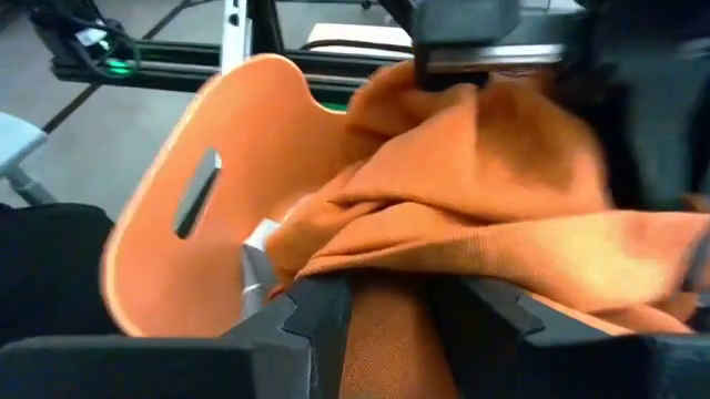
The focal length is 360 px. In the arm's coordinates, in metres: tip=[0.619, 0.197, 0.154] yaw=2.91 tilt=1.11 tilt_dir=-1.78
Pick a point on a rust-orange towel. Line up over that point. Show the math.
Rust-orange towel: pixel (388, 316)
Going straight down, the gripper lands at: (395, 262)
Gap right in the image ~ -0.004 m
Gap up in the image ~ -0.018 m
Image right, in the arm's axes = (cos(yaw), sin(yaw)) = (cos(2.91), sin(2.91)) = (-0.973, 0.230)
Image up, in the arm's axes = (-sin(yaw), cos(yaw)) = (-0.230, -0.973)
Move = gap right * image right + gap up * image up = -0.004 * (-0.973, 0.230) + (-0.018) * (-0.230, -0.973) = (0.008, 0.017) m
Goal = tip + move = (0.619, 0.197) + (0.008, 0.017) = (0.627, 0.214) m
Distance to move = sqrt(0.008**2 + 0.017**2) = 0.019 m
Lined up before the move (within 0.02 m)? 0.019 < 0.02, so yes
